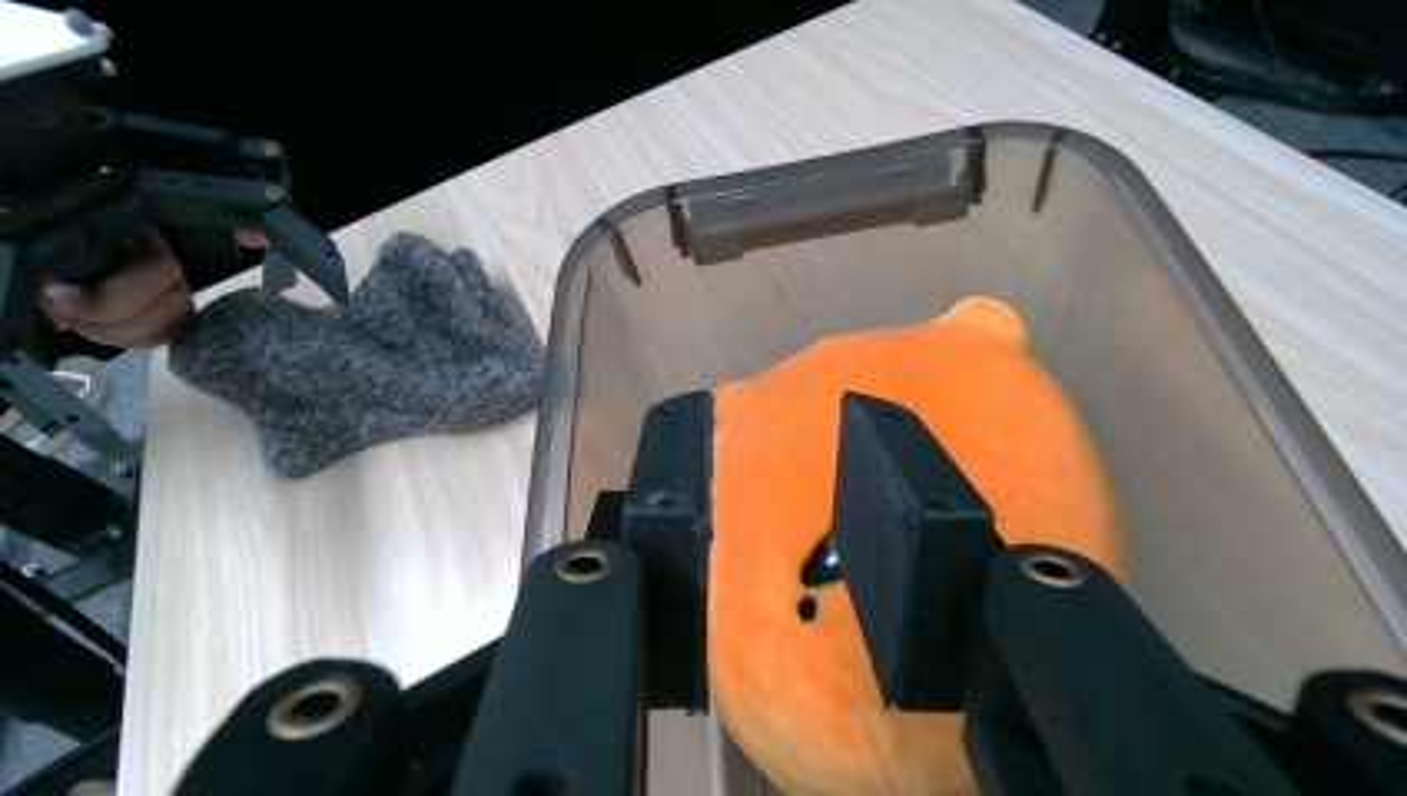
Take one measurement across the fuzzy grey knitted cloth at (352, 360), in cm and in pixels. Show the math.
Actual span ≈ 13.5 cm
Edge pixels: (235, 402), (507, 306)
Span in pixels = sqrt((507 - 235)^2 + (402 - 306)^2) = 288 px
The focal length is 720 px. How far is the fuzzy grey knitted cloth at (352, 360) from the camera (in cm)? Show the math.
Depth = focal length * actual span / span in pixels = 720 * 13.5 / 288 = 33.8 cm
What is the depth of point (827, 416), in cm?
19.7
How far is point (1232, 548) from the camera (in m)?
0.162
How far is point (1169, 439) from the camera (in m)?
0.183
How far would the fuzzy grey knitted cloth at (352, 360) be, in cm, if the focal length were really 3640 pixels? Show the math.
Depth = focal length * actual span / span in pixels = 3640 * 13.5 / 288 = 170.6 cm
